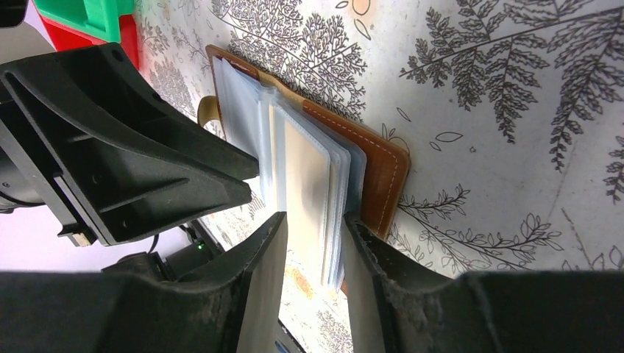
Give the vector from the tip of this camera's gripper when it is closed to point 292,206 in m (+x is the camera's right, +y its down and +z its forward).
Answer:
(-0.012, -0.004, 0.029)

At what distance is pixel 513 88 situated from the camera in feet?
0.26

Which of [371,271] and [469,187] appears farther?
[469,187]

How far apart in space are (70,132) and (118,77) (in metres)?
0.05

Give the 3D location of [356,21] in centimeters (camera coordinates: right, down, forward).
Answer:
(1.5, -5.6, 11.2)

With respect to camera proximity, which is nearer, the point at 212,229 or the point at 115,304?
the point at 115,304

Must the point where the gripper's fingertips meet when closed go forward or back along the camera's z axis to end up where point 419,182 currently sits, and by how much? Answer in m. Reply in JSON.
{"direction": "back", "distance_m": 0.032}

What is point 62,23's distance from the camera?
299 millimetres

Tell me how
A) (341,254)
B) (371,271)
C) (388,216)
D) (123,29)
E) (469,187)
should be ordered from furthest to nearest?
(123,29), (341,254), (388,216), (469,187), (371,271)

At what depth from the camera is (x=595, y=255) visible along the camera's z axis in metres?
0.08

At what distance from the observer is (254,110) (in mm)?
173

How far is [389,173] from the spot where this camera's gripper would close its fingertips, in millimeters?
45

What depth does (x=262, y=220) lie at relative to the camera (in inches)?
10.68

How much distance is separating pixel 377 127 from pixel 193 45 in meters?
0.18

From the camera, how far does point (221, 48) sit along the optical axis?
195 millimetres

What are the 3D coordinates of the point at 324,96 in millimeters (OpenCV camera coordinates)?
(4, -37, 142)

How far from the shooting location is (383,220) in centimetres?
13.5

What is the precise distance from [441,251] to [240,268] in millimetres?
79

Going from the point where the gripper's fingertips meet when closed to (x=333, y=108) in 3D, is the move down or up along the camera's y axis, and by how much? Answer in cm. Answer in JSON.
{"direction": "up", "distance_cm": 5.0}

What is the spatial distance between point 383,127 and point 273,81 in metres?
0.07

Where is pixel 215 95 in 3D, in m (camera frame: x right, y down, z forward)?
(-0.077, -0.065, 0.244)

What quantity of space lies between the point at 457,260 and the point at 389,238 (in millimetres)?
33

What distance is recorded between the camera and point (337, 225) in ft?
0.48

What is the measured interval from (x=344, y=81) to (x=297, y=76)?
0.03m

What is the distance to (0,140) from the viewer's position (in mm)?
150

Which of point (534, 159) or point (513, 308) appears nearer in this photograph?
point (513, 308)

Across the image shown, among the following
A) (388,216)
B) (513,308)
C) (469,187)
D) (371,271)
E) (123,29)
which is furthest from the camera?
(123,29)
